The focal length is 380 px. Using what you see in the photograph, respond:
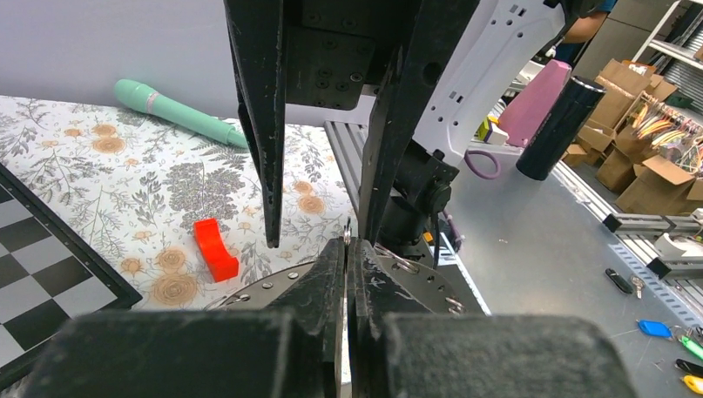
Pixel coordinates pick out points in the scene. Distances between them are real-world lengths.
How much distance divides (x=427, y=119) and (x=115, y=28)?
49.4 cm

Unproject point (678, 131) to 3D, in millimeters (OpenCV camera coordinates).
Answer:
(2391, -491, 2682)

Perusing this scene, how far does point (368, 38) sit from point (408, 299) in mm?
114

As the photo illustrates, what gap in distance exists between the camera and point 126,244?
41.9cm

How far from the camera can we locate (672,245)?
27.27 inches

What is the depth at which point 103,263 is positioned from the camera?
36.8 centimetres

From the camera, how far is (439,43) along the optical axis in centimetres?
13.2

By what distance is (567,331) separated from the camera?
0.032 metres

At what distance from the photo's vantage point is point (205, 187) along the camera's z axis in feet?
1.708

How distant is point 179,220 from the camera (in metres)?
0.463

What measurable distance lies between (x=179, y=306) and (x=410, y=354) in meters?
0.402

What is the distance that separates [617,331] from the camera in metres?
0.504

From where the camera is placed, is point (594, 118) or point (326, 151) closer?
point (326, 151)

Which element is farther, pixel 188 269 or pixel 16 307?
pixel 188 269

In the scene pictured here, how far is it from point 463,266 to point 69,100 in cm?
67.8

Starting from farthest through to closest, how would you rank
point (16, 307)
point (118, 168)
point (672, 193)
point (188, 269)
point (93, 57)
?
1. point (672, 193)
2. point (93, 57)
3. point (118, 168)
4. point (188, 269)
5. point (16, 307)

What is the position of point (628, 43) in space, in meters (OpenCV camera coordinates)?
(2.706, -1.523, 3.589)

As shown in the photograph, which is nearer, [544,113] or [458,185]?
[458,185]

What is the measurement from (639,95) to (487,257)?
137.22 inches

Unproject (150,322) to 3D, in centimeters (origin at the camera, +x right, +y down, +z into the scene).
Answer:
(-1.8, 1.1, 3.3)

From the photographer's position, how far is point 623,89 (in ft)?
10.546

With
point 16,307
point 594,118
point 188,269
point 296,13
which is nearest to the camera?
point 296,13

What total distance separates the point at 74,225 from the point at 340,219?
1.045ft
